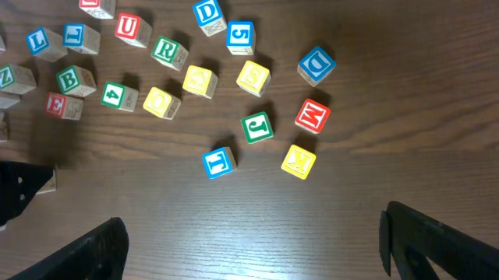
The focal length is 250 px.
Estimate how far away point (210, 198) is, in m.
0.328
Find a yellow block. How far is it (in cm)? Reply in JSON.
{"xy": [300, 159], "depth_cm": 28.2}
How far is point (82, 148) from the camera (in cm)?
35.8
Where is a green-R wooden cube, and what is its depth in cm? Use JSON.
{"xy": [170, 54], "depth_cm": 30.8}
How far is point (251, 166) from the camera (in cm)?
32.0
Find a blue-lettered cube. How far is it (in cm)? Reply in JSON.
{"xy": [219, 162], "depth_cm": 29.6}
